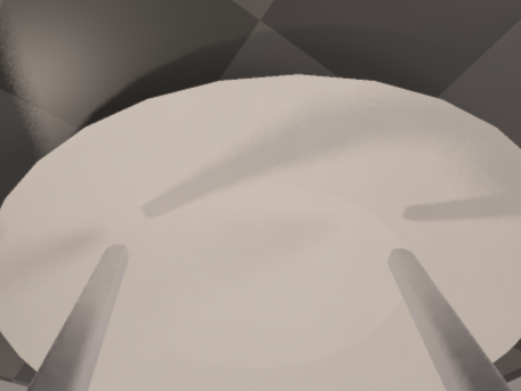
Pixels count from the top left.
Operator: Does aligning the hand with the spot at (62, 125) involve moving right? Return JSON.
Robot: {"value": false}
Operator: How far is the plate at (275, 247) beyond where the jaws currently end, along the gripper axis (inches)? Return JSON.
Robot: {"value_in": 0.7}
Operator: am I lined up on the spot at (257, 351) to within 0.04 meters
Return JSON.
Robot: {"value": false}
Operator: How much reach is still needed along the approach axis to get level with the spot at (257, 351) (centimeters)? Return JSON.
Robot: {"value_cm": 1.5}
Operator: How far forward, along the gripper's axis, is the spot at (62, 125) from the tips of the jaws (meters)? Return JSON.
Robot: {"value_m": 0.021}
